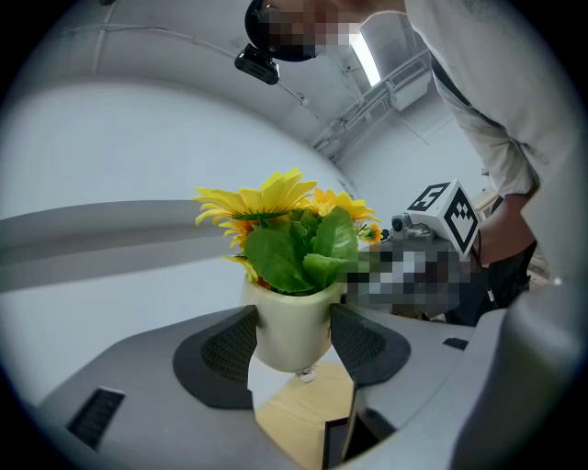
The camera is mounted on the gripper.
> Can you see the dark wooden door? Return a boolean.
False
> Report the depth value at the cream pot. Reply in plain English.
Looking through the camera, the cream pot is about 10.0 cm away.
